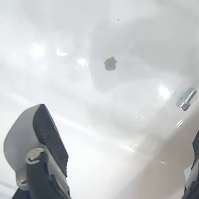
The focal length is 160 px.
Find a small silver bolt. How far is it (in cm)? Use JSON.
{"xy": [186, 99], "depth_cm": 15.7}
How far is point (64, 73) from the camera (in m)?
0.160
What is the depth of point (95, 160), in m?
0.236
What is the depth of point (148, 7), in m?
0.119
